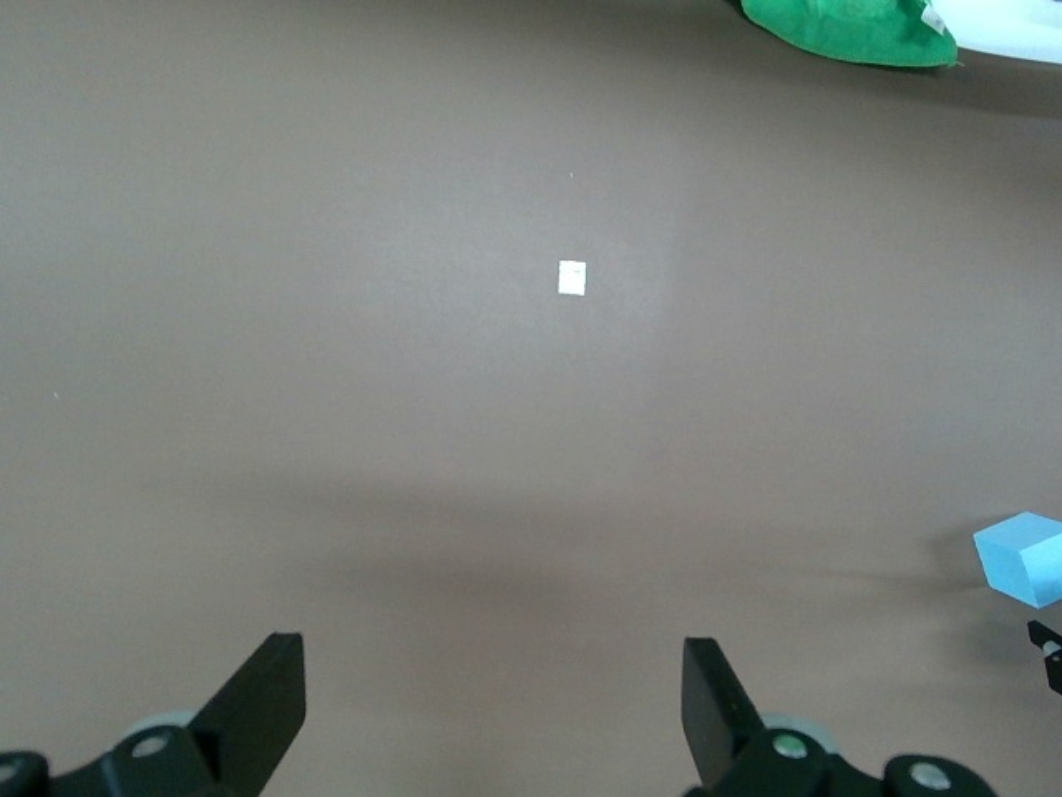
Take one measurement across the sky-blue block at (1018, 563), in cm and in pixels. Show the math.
True size ≈ 8.2 cm
Edges: (1018, 515), (1018, 598)
Size in the image = 598 - 515 = 83 px
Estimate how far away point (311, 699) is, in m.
0.61
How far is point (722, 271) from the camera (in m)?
0.60
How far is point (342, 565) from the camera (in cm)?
60.5
